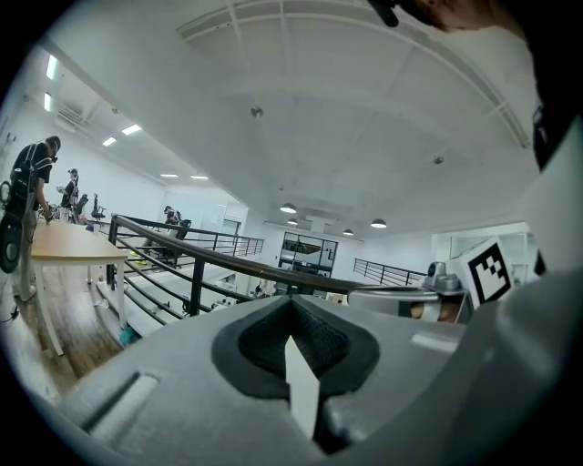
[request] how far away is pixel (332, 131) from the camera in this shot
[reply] Approximately 256.7 centimeters.
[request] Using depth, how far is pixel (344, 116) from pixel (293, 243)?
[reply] Approximately 713.6 centimeters.
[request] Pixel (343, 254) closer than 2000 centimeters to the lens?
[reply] Yes.
